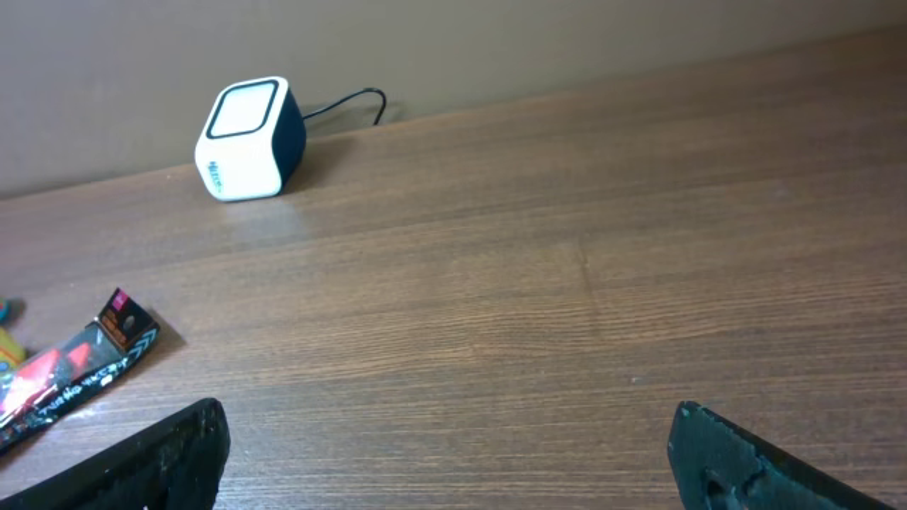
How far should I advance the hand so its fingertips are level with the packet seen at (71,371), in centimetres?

17.5 cm.

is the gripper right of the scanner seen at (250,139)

Yep.

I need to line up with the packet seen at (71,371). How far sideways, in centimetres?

Left 25.8 cm.

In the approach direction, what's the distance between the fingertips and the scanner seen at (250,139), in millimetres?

390 mm.

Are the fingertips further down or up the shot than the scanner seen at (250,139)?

Down.

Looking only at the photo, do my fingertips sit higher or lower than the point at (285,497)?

Higher.

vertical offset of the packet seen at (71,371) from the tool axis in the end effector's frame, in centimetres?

Down 13.1 cm.

